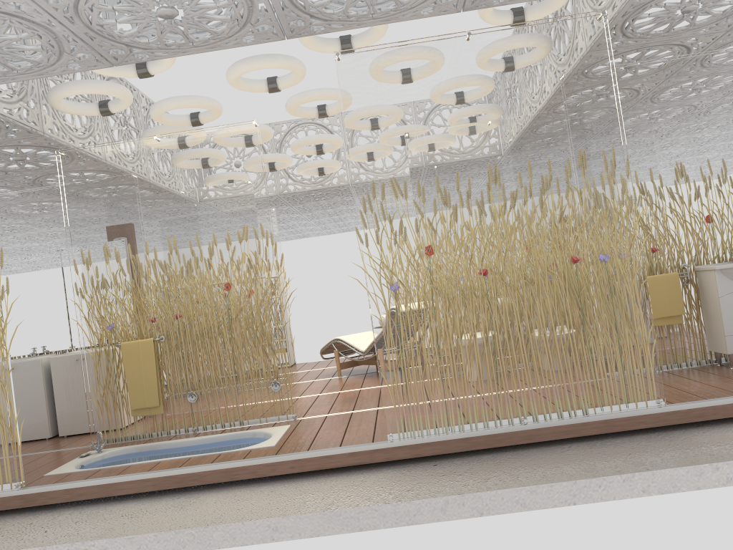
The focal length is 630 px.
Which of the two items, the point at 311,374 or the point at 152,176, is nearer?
the point at 152,176

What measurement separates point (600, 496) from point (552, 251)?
60.0 inches

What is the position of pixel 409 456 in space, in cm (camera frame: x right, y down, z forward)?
(28, 119, 415)

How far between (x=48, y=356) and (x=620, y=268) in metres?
5.41

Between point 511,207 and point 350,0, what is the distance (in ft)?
5.40

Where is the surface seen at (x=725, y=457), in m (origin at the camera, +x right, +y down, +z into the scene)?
(1.96, 0.99, 3.46)

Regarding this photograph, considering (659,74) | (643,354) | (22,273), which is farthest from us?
(22,273)

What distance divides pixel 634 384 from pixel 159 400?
3.76 m

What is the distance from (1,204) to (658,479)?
678 centimetres

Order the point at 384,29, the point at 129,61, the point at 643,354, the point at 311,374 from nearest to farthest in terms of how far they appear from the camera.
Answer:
1. the point at 643,354
2. the point at 129,61
3. the point at 384,29
4. the point at 311,374

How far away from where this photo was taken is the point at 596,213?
411 centimetres

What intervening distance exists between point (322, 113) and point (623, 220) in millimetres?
3865

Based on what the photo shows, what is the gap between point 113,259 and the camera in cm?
553

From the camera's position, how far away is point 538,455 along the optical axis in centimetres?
398

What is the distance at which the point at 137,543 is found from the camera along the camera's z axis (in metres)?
3.52

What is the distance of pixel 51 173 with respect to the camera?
7062 millimetres

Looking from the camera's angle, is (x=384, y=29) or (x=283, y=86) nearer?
(x=384, y=29)

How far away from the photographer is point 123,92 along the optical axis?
5.58 meters

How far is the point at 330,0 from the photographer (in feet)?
12.7

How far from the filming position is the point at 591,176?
4.12 m

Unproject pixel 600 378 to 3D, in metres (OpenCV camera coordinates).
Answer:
(1.50, 0.67, 4.09)

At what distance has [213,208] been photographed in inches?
217

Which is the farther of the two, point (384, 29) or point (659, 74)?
point (659, 74)
